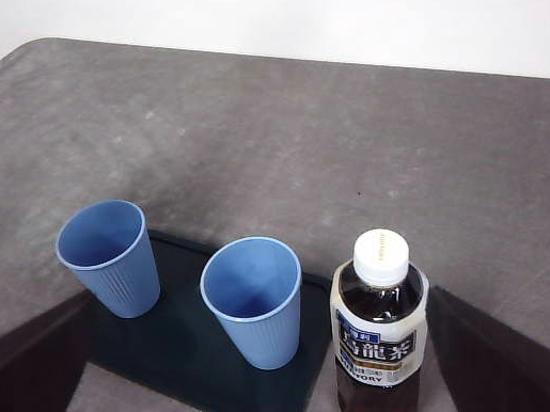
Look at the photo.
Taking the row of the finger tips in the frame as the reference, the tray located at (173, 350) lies below it.
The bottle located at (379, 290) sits 7.0 inches from the gripper's fingertips.
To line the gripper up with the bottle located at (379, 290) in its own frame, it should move 2.7 inches right and 3.4 inches down.
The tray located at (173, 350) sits 14.9 inches from the gripper's fingertips.
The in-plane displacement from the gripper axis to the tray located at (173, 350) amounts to 3.4 inches left and 9.6 inches down.
